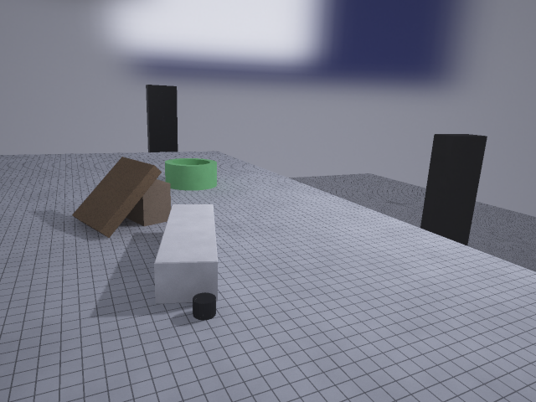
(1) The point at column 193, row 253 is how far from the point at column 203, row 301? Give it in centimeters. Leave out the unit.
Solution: 5
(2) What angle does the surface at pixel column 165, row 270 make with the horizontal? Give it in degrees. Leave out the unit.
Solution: 90
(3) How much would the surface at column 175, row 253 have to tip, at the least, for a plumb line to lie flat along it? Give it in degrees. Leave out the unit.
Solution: 90
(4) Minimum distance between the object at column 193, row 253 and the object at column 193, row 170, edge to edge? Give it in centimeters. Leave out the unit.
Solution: 25
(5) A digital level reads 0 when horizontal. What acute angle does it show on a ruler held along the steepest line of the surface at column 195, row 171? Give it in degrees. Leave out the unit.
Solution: 90
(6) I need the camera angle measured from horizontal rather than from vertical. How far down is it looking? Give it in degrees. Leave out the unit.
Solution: 14
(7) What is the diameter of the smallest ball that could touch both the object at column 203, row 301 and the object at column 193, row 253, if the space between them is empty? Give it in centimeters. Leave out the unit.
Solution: 1
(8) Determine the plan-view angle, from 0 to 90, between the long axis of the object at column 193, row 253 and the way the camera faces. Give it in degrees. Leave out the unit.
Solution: 10
